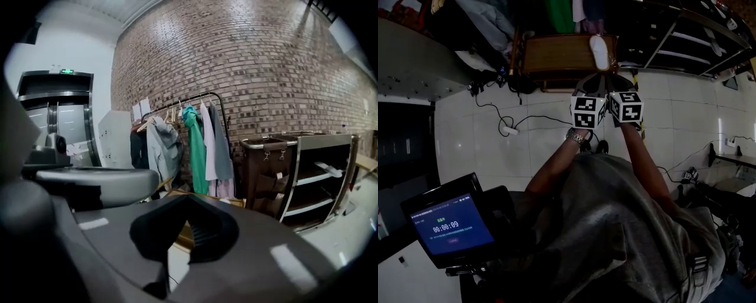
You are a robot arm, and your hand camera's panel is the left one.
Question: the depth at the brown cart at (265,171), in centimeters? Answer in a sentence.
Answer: The camera is separated from the brown cart at (265,171) by 44.9 centimeters.

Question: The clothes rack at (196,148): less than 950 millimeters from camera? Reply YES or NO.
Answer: YES

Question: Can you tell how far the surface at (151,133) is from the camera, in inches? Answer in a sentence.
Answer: The distance between the lens and the surface at (151,133) is 30.7 inches.

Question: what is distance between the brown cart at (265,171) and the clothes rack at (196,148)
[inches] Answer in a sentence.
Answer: The vector from the brown cart at (265,171) to the clothes rack at (196,148) has a length of 19.3 inches.

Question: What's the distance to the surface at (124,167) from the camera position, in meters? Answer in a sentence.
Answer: From the lens, the surface at (124,167) is about 1.389 meters away.

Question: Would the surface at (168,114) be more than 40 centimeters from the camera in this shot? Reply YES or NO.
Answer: YES

